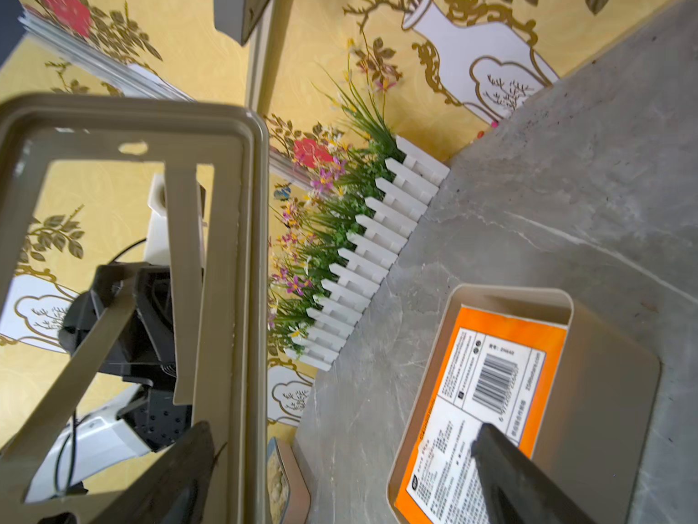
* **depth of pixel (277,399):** 772 millimeters
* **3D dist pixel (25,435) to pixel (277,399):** 690 millimeters
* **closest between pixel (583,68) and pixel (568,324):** pixel (568,324)
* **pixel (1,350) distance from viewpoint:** 593 millimeters
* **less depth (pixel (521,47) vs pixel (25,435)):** pixel (25,435)
